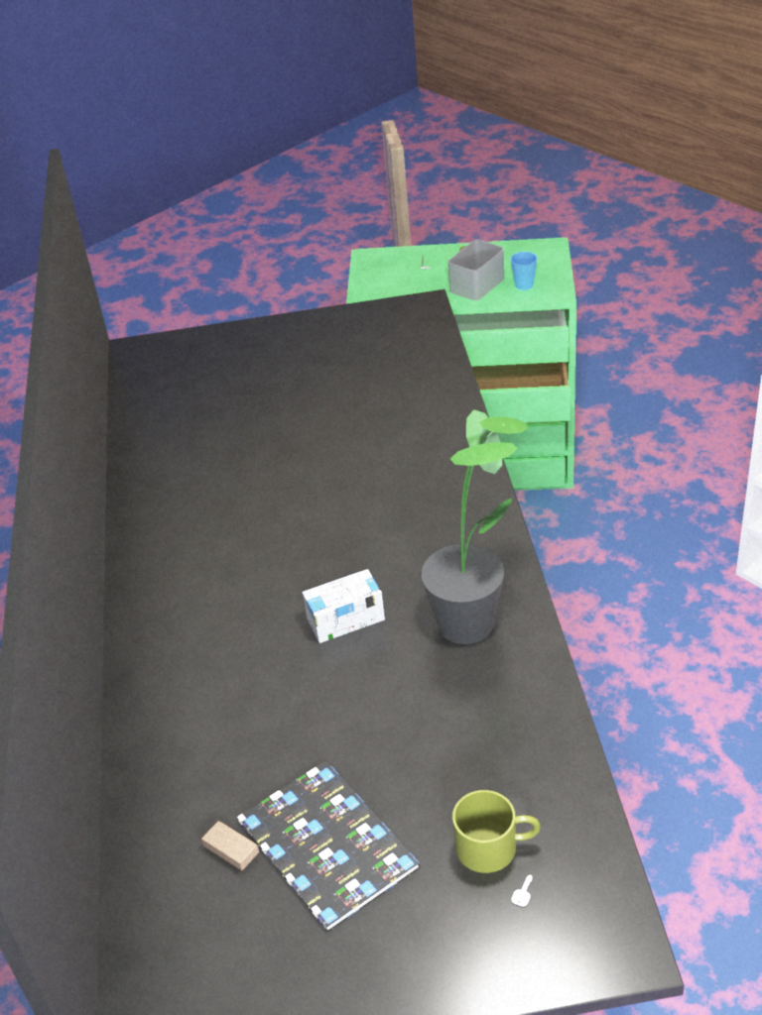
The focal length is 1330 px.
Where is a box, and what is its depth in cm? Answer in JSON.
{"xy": [343, 606], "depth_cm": 229.7}
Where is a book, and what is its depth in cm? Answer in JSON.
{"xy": [328, 845], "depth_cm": 200.4}
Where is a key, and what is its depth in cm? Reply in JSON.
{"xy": [522, 894], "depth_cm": 192.3}
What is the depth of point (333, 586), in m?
2.332
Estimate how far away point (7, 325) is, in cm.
446.7
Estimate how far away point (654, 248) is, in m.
4.487
